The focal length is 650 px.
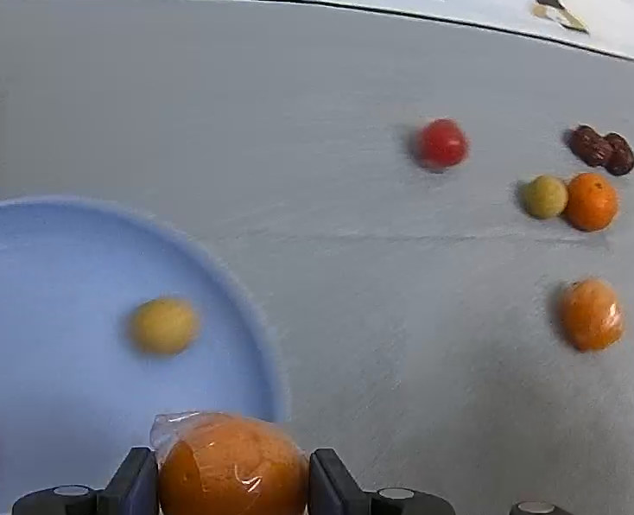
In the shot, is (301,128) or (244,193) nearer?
(244,193)

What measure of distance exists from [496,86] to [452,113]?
0.197 feet

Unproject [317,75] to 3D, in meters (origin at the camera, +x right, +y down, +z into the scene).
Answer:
(0.002, -0.121, 0.415)

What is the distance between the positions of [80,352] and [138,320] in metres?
0.030

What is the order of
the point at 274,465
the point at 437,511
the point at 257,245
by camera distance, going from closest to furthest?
the point at 437,511, the point at 274,465, the point at 257,245

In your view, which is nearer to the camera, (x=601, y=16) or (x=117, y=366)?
(x=117, y=366)

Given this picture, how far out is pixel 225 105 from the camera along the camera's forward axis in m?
0.379

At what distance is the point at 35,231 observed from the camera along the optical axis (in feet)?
0.913

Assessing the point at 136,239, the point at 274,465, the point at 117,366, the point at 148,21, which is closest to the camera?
the point at 274,465

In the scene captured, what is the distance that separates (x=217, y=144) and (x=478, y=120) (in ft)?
0.614

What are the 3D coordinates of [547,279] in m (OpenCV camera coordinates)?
(0.139, 0.011, 0.369)

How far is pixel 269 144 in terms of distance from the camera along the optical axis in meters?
0.369

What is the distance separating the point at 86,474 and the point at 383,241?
0.197 m

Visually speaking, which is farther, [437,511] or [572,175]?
[572,175]

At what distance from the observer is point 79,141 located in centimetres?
33.6

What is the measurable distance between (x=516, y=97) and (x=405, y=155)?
0.424 feet

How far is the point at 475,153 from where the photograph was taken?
0.412 metres

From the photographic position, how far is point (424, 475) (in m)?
0.281

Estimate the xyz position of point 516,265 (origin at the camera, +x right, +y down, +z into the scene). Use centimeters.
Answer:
(11.8, 0.4, 36.8)

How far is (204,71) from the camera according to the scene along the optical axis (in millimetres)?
392

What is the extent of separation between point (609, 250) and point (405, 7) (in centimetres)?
24.4

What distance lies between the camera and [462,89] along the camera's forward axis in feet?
1.463

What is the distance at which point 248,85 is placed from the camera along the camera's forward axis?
393 mm
